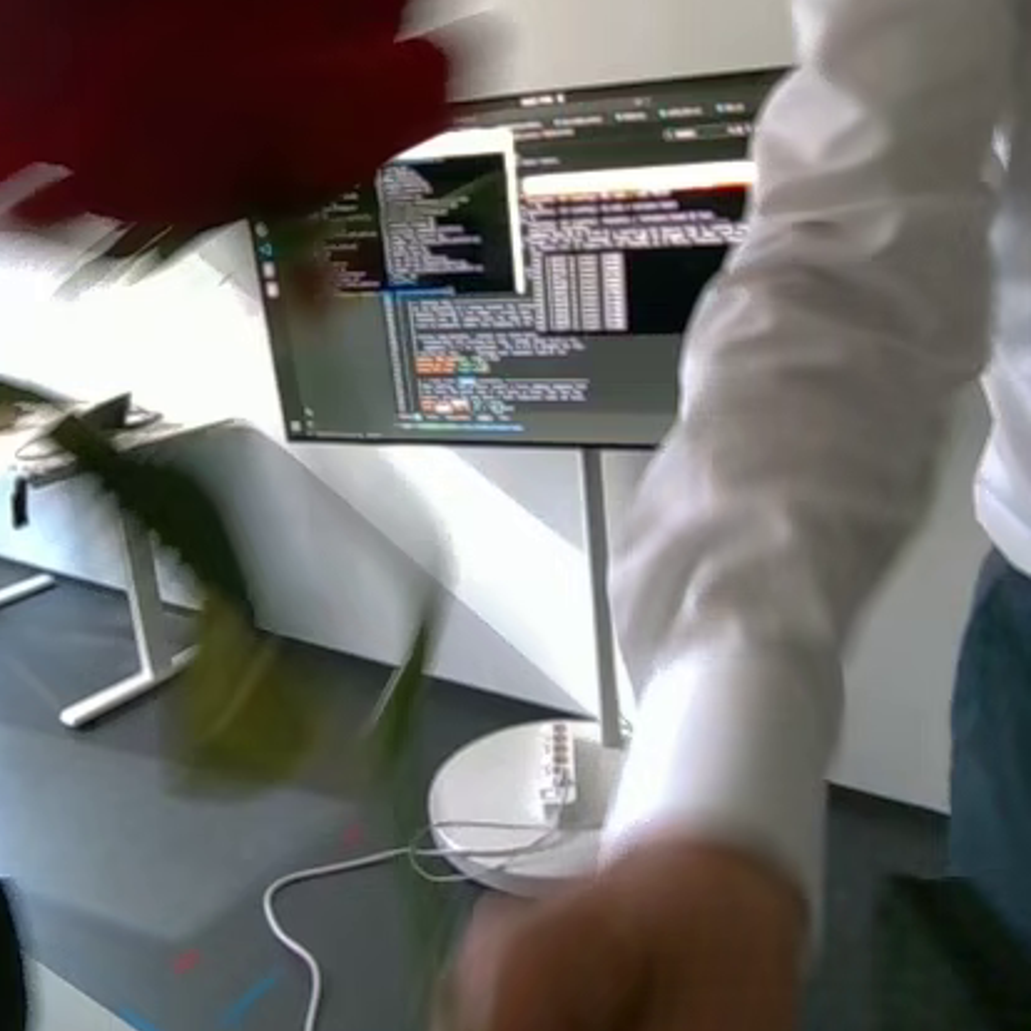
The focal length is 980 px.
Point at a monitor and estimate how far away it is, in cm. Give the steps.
Position in the image: (546, 267)
Edge pixels: (510, 98), (541, 445)
Span in the image = sqrt((541 - 510)^2 + (445 - 98)^2) = 348 px
Real span ≈ 62.4 cm
Distance from the camera = focal length * real span / span in the image = 980 * 62.4 / 348 = 175.7 cm
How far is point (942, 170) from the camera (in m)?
0.46
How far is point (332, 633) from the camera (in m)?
2.79
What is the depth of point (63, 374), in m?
3.31
